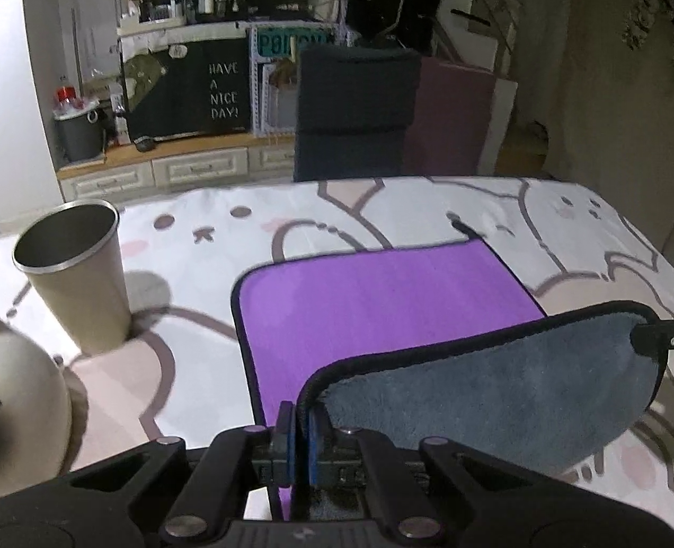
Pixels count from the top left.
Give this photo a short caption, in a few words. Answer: Robot gripper folding a cloth on a table
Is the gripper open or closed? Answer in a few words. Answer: Closed, pinching the cloth
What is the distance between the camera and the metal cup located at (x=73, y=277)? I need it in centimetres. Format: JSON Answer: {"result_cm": 21.6}
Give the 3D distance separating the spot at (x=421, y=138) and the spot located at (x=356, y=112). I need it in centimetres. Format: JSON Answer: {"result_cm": 93.6}
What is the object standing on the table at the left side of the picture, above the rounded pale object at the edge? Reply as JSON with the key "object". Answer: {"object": "cup"}
